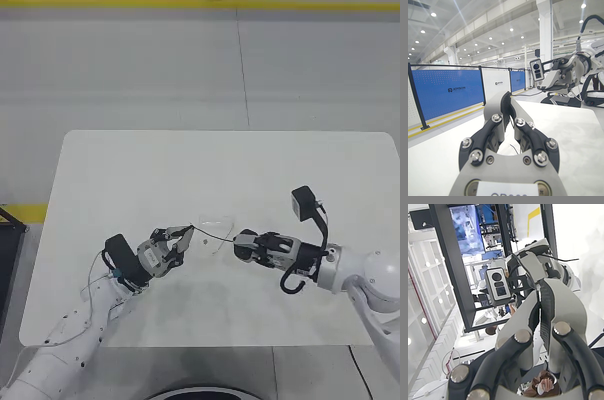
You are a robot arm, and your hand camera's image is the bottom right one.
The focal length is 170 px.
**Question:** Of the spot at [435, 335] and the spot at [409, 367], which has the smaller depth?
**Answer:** the spot at [409, 367]

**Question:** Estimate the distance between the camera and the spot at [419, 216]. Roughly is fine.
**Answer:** 3.4 meters

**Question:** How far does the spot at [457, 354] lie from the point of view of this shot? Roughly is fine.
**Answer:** 5.0 meters

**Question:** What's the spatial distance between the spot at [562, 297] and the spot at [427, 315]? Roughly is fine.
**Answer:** 5.3 meters

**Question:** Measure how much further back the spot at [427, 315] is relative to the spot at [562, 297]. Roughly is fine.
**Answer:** 4.8 meters

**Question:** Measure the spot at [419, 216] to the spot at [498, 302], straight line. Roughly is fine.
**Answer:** 3.9 meters

